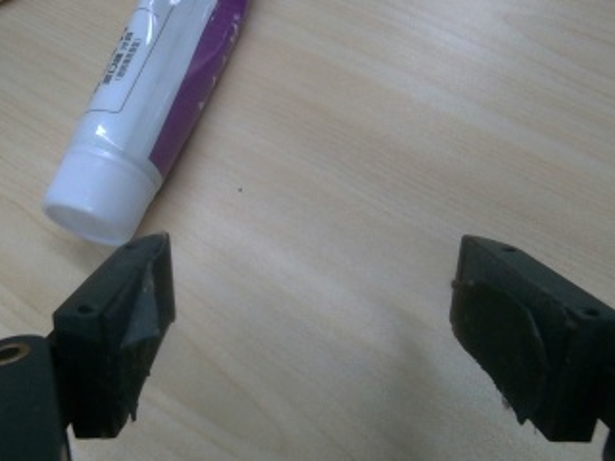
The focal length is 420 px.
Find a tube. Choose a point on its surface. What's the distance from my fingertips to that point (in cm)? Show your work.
Where the fingertips would meet: pixel (306, 262), depth: about 11.2 cm
Tube: pixel (172, 52), depth: about 14.0 cm
Ahead = object depth - fingertip depth = 14.0 - 11.2 = 2.8 cm
Right of the fingertips: about -4.3 cm
Down from the fingertips: about -6.9 cm
Distance = sqrt(ahead^2 + right^2 + down^2) = sqrt(2.8^2 + (-4.3)^2 + (-6.9)^2) = 8.6 cm
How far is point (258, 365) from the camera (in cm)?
12.3
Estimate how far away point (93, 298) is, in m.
0.068
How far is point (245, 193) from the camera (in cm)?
14.7
